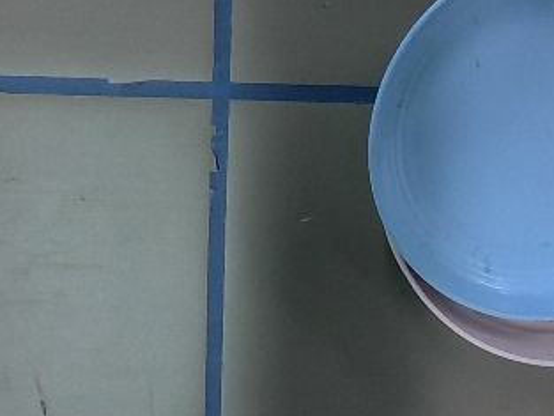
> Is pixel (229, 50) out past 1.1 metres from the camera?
no
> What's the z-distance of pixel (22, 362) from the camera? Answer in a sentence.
Along the camera's viewing axis, pixel (22, 362) is 0.502 metres out.
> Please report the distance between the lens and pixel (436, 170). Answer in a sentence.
The photo places pixel (436, 170) at a depth of 0.472 metres.
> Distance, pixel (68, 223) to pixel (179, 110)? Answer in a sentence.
The segment joining pixel (68, 223) and pixel (179, 110) has a length of 0.095 metres.
